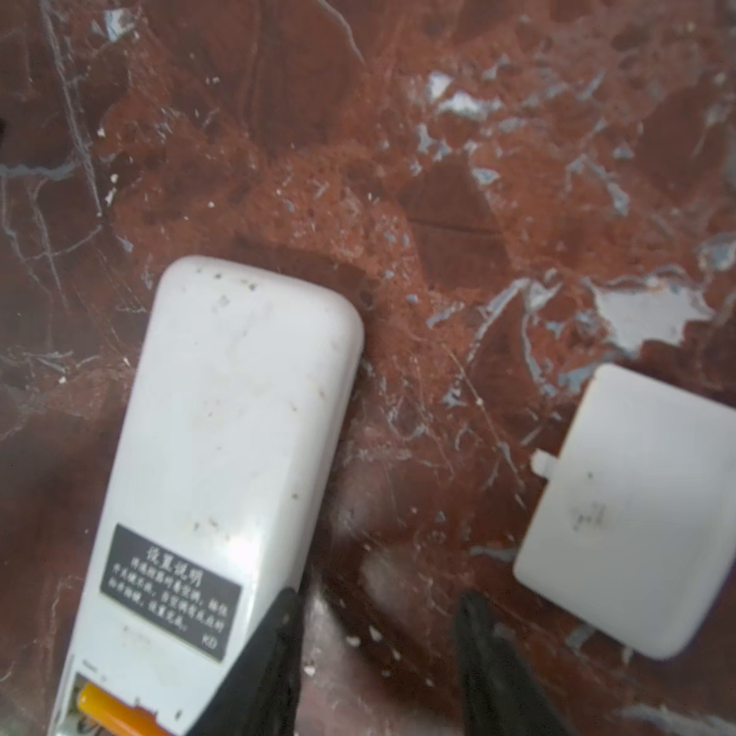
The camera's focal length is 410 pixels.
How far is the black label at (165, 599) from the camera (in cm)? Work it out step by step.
Physical span ~ 1.7 cm
Edges: (153, 623), (186, 559)
Span in pixels = sqrt((186 - 153)**2 + (623 - 559)**2) = 72 px
Distance = focal length * physical span / span in pixels = 410 * 1.7 / 72 = 9.7 cm
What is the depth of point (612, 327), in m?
0.091
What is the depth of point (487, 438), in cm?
9.8
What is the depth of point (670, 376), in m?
0.088
